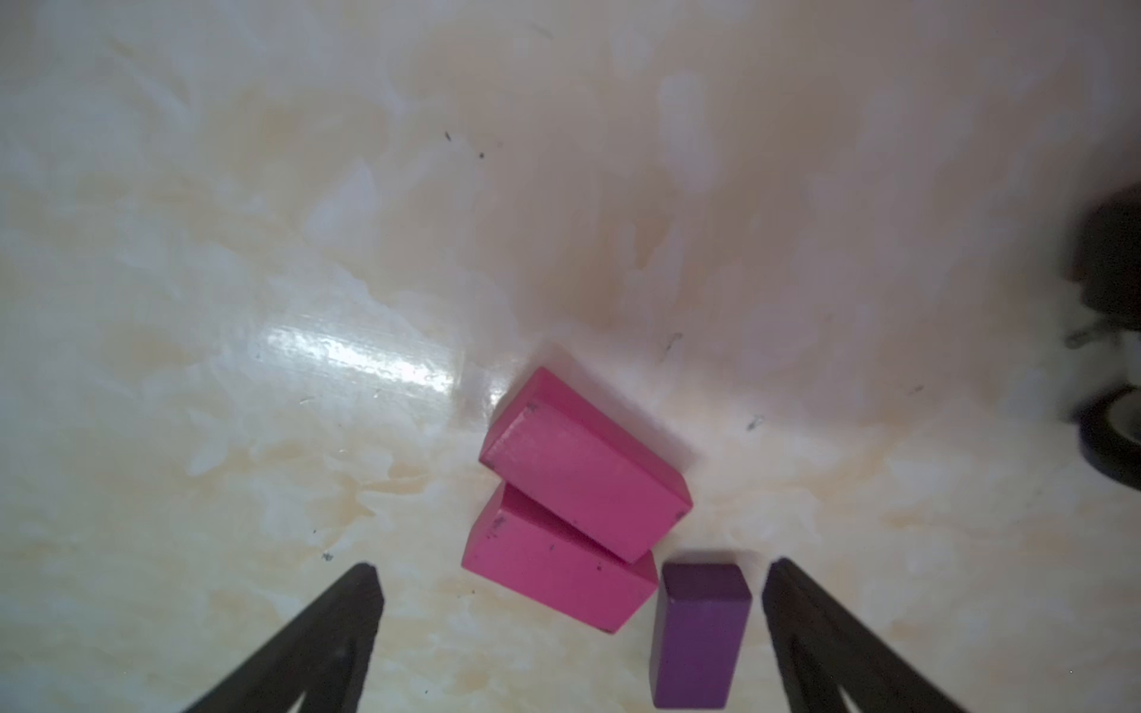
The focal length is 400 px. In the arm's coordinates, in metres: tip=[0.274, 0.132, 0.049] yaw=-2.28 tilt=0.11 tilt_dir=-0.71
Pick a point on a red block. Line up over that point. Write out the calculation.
Red block: at (525, 548)
Spot straight below the gripper: (567, 504)
Error right in the image ~ -0.013 m
Error up in the image ~ -0.017 m
Image right, in the arm's axes = (cos(yaw), sin(yaw)) = (cos(-2.28), sin(-2.28)) = (-0.651, -0.759)
Image up, in the arm's axes = (-sin(yaw), cos(yaw)) = (0.759, -0.651)
Move = error right * image right + error up * image up = -0.013 * (-0.651, -0.759) + (-0.017) * (0.759, -0.651) = (-0.004, 0.021) m
New position = tip + move = (0.274, 0.132) + (-0.004, 0.021) = (0.270, 0.153) m
Distance to move = sqrt((-0.004)**2 + 0.021**2) = 0.021 m
Already lined up (within 0.02 m)? 0.021 >= 0.02, so no
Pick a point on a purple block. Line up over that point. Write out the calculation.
Purple block: at (703, 595)
Spot straight below the gripper: (567, 504)
Error right in the image ~ 0.047 m
Error up in the image ~ -0.040 m
Image right, in the arm's axes = (cos(yaw), sin(yaw)) = (cos(-2.28), sin(-2.28)) = (-0.651, -0.759)
Image up, in the arm's axes = (-sin(yaw), cos(yaw)) = (0.759, -0.651)
Move = error right * image right + error up * image up = 0.047 * (-0.651, -0.759) + (-0.040) * (0.759, -0.651) = (-0.061, -0.010) m
New position = tip + move = (0.274, 0.132) + (-0.061, -0.010) = (0.213, 0.122) m
Distance to move = sqrt((-0.061)**2 + (-0.010)**2) = 0.062 m
Already lined up (within 0.02 m)? 0.062 >= 0.02, so no
